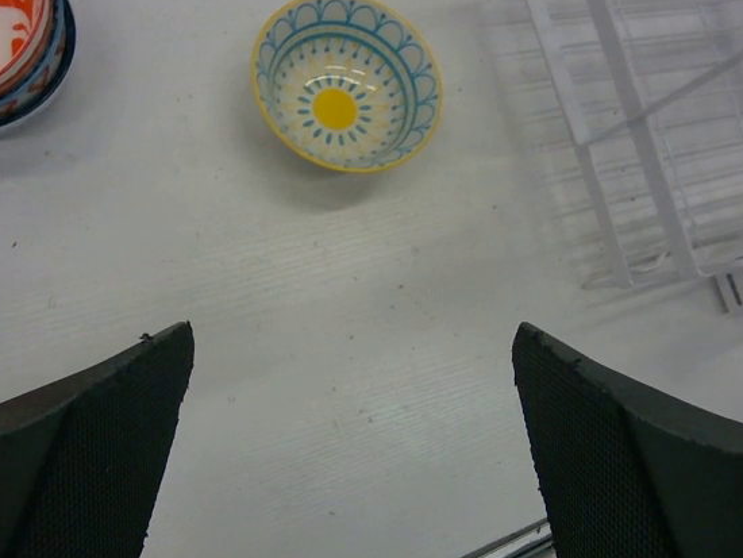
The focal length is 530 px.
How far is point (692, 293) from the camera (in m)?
0.45
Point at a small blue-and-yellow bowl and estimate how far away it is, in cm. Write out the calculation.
Pixel: (347, 88)
Endpoints: (253, 82), (439, 82)
Size in the image = 439 - 253 = 186 px
True size ≈ 12.2 cm
Depth = focal length * true size / size in the image = 530 * 12.2 / 186 = 34.8 cm
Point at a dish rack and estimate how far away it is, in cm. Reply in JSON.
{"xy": [669, 41], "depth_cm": 49.3}
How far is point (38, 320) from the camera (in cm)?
30.8
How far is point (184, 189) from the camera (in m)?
0.34
